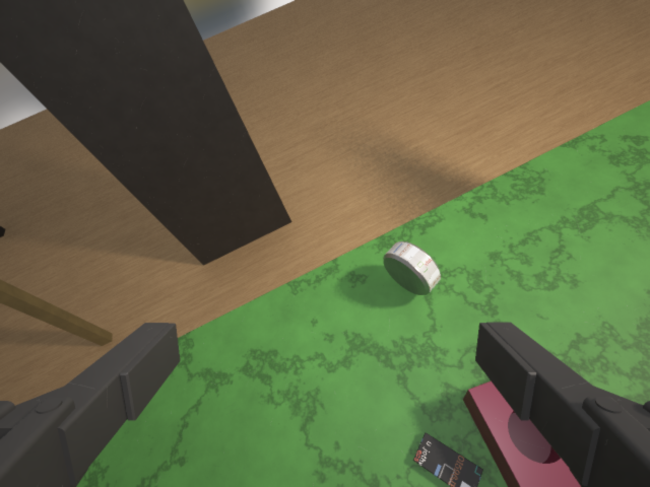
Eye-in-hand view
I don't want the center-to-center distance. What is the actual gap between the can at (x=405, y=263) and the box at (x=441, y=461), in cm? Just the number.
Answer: 17.6
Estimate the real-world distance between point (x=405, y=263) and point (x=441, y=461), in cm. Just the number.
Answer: 23.7
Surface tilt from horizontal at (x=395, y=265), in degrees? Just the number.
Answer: 89
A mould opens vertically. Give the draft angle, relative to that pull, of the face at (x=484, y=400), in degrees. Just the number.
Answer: 90
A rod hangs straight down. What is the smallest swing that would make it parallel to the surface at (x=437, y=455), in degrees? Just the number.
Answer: 90
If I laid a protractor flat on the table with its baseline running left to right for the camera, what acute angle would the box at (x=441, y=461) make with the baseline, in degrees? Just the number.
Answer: 34
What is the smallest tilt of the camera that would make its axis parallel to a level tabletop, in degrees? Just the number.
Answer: 52
